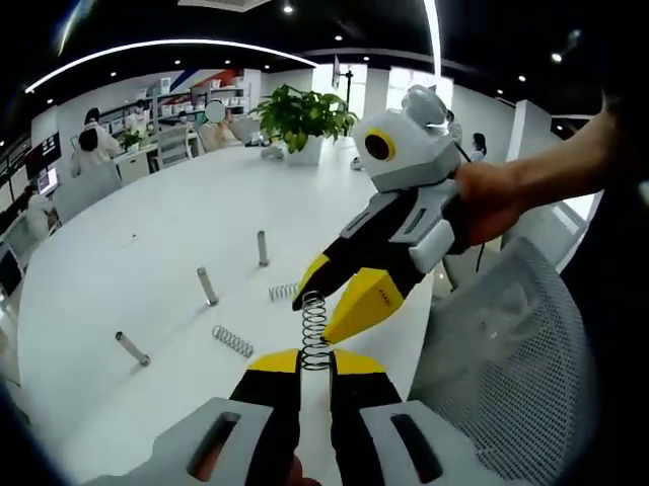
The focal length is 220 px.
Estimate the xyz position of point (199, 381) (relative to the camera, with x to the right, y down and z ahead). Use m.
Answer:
(-0.127, 0.136, 0.171)

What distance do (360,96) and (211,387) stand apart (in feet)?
20.484

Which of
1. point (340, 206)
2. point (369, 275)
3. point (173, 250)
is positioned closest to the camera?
point (369, 275)

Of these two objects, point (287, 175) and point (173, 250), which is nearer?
point (173, 250)

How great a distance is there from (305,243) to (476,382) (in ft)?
1.116

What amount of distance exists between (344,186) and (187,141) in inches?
114.09

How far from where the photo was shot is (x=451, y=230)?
11.6 centimetres

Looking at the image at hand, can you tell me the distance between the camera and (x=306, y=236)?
39.8 centimetres

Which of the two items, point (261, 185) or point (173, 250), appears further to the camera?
point (261, 185)

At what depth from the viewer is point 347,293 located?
0.397ft

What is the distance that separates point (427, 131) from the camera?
0.391 ft

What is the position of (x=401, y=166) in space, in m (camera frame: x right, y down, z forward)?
(0.062, -0.065, 0.144)

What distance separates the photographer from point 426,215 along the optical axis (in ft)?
0.396

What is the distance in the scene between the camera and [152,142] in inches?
87.22

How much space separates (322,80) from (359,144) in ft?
21.819

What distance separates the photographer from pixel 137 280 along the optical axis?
265 mm

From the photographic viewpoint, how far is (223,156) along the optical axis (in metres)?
0.963
